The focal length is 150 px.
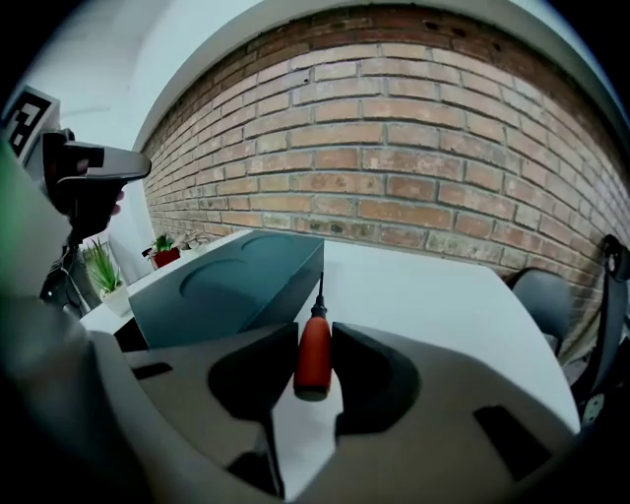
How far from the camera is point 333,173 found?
0.34 m

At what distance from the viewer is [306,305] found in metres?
0.20

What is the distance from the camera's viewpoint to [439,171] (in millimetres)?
243

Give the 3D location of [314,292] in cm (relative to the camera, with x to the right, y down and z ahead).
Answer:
(-0.1, 6.5, 22.3)

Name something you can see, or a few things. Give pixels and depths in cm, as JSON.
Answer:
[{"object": "screwdriver", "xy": [313, 348], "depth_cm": 8.9}, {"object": "container", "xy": [231, 285], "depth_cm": 13.1}]

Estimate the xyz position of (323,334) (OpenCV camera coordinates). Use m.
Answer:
(0.006, 0.059, 0.097)

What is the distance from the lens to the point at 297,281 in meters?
0.16

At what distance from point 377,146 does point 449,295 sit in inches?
12.94

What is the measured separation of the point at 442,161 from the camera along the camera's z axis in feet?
0.76

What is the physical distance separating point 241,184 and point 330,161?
12.23 inches

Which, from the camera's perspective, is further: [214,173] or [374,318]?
[214,173]

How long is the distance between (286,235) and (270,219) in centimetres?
23.7

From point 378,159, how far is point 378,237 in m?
0.18

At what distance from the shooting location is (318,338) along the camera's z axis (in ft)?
0.31

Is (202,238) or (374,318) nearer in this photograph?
(374,318)

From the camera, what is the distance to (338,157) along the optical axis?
316 millimetres

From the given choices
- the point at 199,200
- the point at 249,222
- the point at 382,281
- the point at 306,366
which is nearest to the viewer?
the point at 306,366

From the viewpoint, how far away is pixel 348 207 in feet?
1.16
